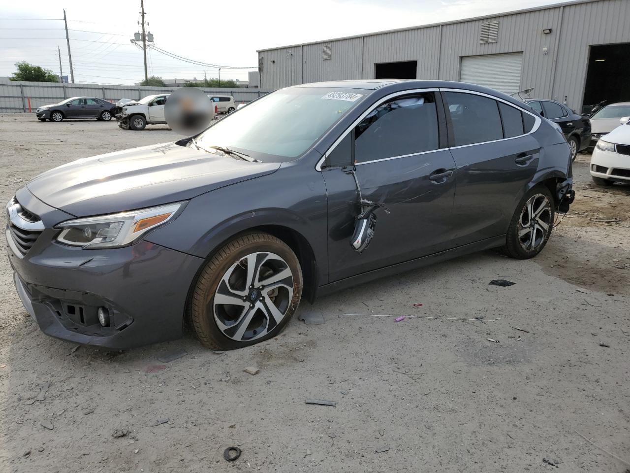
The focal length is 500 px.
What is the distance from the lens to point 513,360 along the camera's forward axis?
318 centimetres

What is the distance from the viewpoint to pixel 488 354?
3246 mm

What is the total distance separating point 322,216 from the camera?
3346 millimetres

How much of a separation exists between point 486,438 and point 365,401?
2.07 feet

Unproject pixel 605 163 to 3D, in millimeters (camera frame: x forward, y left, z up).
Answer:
(8938, -5158, 1291)

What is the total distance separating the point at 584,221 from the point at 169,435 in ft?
20.5

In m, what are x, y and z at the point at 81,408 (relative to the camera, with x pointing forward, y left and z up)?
(2.62, 1.22, -0.90)

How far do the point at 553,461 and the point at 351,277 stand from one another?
1.76m

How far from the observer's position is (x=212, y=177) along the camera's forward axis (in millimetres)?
3084

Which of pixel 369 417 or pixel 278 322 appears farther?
pixel 278 322

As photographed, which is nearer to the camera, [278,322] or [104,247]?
[104,247]

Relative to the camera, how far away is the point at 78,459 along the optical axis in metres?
2.27

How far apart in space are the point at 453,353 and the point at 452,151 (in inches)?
66.8

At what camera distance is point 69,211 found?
278 cm

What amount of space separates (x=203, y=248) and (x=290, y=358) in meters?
0.90

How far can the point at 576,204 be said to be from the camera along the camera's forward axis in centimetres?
789

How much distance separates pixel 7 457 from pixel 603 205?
8.23 m

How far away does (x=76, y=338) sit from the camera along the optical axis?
110 inches

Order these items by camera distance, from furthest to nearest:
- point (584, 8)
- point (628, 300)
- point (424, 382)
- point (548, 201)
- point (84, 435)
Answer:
point (584, 8)
point (548, 201)
point (628, 300)
point (424, 382)
point (84, 435)

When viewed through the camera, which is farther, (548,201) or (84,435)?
(548,201)

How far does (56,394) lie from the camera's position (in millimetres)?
2717

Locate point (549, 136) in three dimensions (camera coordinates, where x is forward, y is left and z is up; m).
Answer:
(4.93, -2.30, 0.98)

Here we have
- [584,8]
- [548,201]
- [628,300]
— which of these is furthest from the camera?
[584,8]
